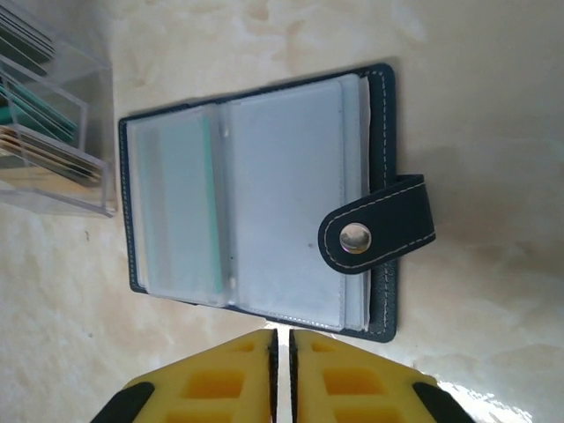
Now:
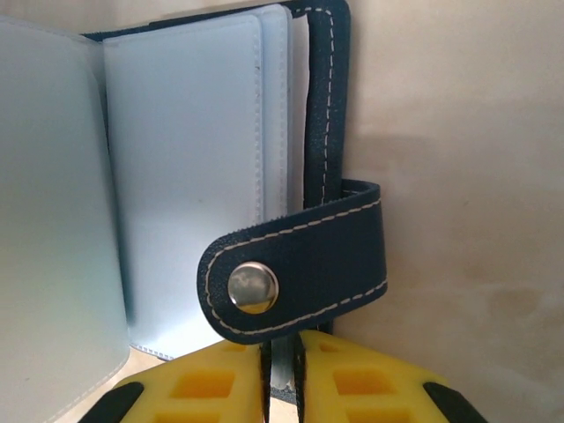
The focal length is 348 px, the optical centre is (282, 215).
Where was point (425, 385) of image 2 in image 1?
on the gripper
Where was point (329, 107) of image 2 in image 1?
[385, 129]
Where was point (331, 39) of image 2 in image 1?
[383, 89]
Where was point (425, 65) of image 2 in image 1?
[445, 102]
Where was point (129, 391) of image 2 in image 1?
on the gripper
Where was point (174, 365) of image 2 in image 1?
on the gripper
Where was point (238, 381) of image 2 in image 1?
on the gripper
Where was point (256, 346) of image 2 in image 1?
on the gripper
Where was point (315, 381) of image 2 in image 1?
on the gripper
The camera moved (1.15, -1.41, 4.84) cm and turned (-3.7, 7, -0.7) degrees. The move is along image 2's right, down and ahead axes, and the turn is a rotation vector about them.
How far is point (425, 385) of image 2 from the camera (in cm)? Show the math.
In image 1: it moves with the camera, so can't triangulate
Depth ≈ 6.3 cm
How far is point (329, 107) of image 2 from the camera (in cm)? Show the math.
In image 1: (385, 129)
Lens distortion: small
Corrected for the turn = (385, 129) rotated by (3.7, -7, 0.7) degrees = (343, 109)
Disparity in x = 343 - 329 = 14 px
Pixels from centre = 343 - 282 = 61 px
Depth = (focal length · move right - pixels from centre · move ahead) / disparity = (348 · 1.15 - 61 · 4.84) / 14 = (400.2 - 295.24) / 14 = 104.96 / 14 = 7.5 cm
